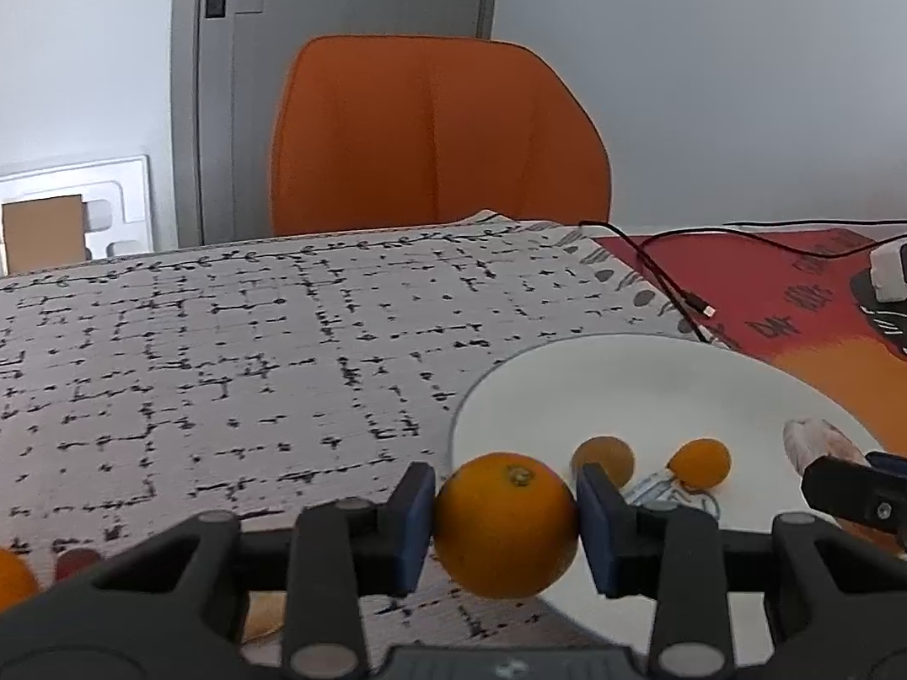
The small orange fruit at [700, 463] measures 2.7 cm across.
Between the patterned cloth at [44, 414] and the small orange fruit at [700, 463], the distance is 32.7 cm.
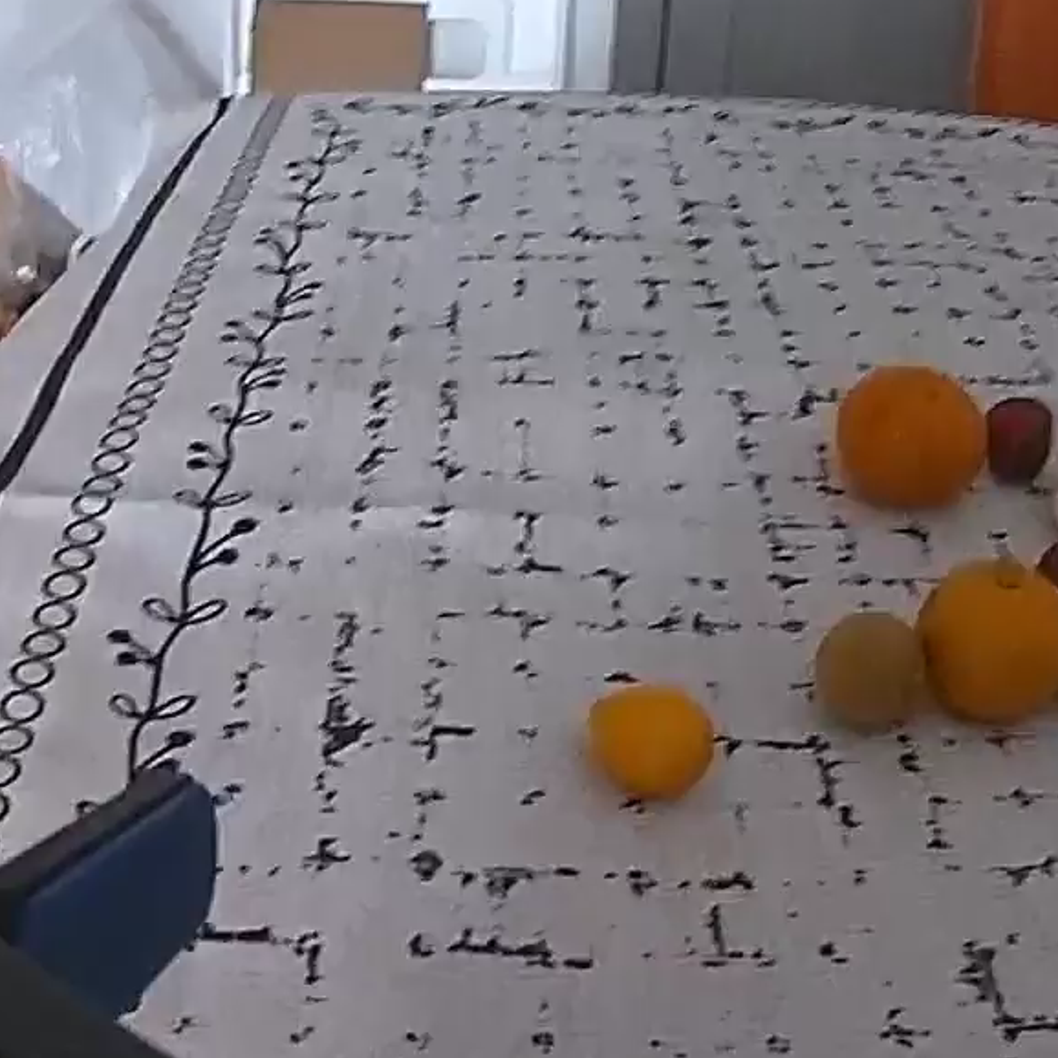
The small orange at [914, 432] measures 4.3 cm across.
Between the small orange at [914, 432] and the small round orange-yellow citrus fruit at [994, 630], the distance is 8.2 cm.
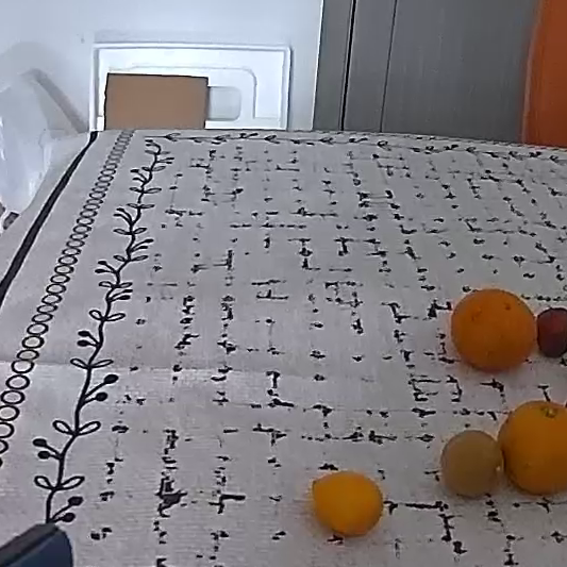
The small round orange-yellow citrus fruit at [347, 500] measures 2.6 cm across.
Between the small round orange-yellow citrus fruit at [347, 500] and the small orange at [543, 438], the distance is 8.4 cm.
